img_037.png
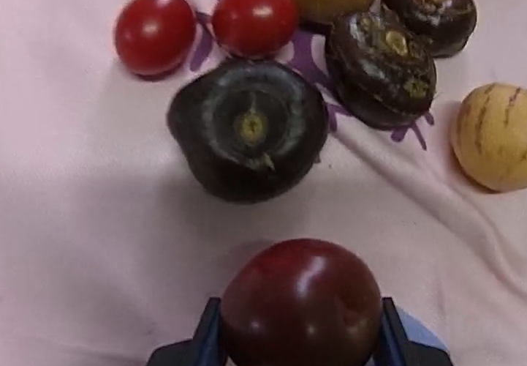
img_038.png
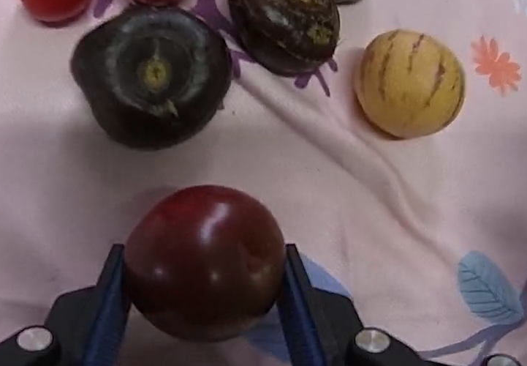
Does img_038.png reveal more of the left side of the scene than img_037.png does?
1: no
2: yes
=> 1
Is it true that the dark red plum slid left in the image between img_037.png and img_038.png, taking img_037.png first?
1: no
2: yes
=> 2
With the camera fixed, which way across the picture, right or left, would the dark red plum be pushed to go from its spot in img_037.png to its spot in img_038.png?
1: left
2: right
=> 1
